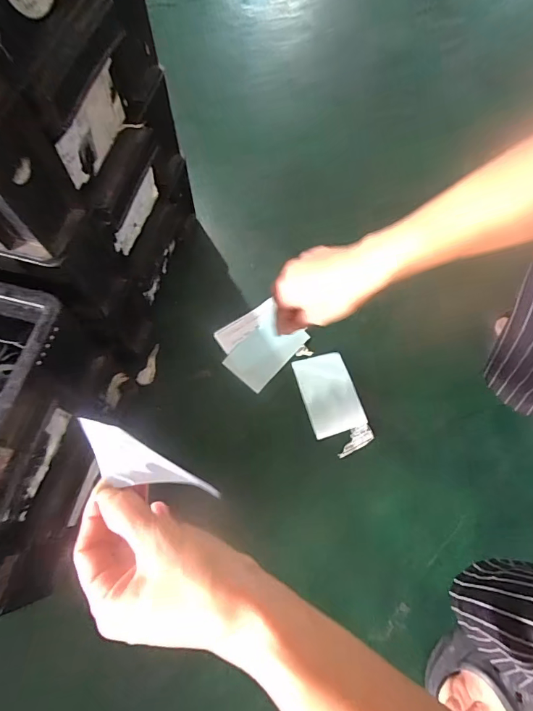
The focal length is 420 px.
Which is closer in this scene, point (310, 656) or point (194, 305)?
point (310, 656)

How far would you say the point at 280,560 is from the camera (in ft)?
1.431

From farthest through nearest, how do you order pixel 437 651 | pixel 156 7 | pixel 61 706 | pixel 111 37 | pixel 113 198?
1. pixel 156 7
2. pixel 61 706
3. pixel 437 651
4. pixel 113 198
5. pixel 111 37

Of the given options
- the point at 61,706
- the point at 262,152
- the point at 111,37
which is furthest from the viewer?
the point at 262,152

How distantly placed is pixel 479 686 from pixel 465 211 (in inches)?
16.71

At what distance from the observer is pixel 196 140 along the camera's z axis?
0.682m

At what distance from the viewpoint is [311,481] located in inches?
18.96

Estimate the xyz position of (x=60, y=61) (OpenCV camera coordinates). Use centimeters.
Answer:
(-13.8, -19.6, 27.8)

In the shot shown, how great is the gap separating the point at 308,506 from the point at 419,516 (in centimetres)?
12.9

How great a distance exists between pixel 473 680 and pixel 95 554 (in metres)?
0.379

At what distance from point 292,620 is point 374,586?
0.285 m

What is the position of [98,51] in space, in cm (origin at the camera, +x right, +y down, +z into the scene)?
(-12.3, -22.2, 30.4)

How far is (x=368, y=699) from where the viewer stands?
7.62 inches

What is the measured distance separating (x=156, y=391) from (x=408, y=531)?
33.6 centimetres

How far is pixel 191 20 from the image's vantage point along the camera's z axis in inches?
31.02

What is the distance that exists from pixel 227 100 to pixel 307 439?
2.004 feet

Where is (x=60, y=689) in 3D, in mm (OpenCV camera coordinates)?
(-233, 378, 472)

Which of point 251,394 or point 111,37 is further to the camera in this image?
point 251,394

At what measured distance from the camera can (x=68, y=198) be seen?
33.7 cm

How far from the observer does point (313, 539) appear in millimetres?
453

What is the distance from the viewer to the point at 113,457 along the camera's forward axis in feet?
0.883

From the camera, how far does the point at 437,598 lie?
1.454 feet

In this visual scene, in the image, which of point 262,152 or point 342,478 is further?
point 262,152
